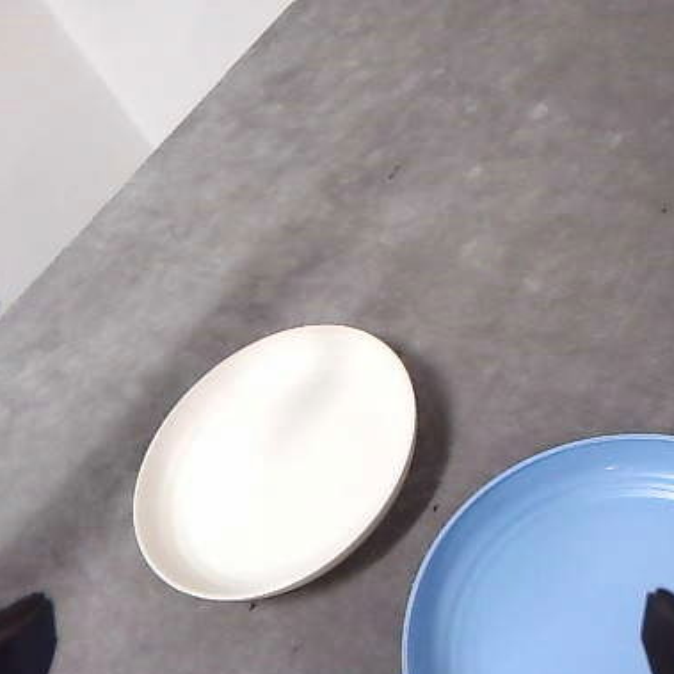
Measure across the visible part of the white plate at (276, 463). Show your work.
Real span: about 19.7 cm
Edges: (162, 578), (391, 349)
Span in pixels = sqrt((391 - 162)^2 + (578 - 349)^2) = 324 px
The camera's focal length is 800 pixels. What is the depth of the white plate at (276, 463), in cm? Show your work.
Depth = focal length * real span / span in pixels = 800 * 19.7 / 324 = 48.6 cm
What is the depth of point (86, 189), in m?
1.50
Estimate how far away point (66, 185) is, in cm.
147.0
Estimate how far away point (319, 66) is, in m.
0.80
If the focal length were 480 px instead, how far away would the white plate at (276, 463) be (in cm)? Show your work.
Depth = focal length * real span / span in pixels = 480 * 19.7 / 324 = 29.2 cm
